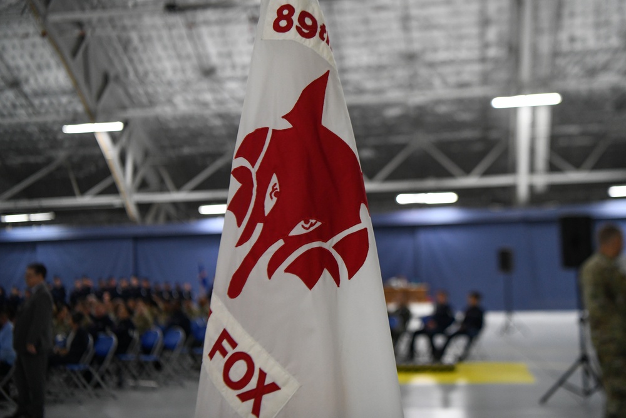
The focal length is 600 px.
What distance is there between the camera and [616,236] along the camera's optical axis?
357 centimetres

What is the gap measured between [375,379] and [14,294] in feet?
31.1

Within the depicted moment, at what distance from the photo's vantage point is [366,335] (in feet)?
5.19

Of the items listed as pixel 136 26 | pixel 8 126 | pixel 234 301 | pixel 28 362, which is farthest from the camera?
pixel 8 126

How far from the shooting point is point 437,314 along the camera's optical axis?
956 centimetres

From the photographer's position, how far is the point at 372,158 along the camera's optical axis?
17297 mm

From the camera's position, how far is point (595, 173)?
16.0m

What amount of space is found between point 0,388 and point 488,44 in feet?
36.4

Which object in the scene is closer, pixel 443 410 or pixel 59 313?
pixel 443 410

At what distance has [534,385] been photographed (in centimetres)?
734

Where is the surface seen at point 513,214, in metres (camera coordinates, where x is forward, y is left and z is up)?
(17.67, -5.90, -0.15)

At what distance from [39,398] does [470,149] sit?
1384 centimetres

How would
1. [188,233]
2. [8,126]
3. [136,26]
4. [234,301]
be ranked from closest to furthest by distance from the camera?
[234,301]
[136,26]
[8,126]
[188,233]

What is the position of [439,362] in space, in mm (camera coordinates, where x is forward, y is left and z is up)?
(9258, -1960, -2372)

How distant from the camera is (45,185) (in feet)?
59.4

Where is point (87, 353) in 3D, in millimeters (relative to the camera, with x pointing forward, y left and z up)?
(7289, 2748, -1753)

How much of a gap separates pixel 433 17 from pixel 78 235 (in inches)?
461

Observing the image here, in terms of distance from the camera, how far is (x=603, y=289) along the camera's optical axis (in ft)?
11.5

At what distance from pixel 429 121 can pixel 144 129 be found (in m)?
7.69

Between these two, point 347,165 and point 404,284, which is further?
point 404,284

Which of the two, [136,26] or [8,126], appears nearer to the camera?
[136,26]

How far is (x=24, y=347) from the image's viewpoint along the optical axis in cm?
518

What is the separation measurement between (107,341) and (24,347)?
237 centimetres
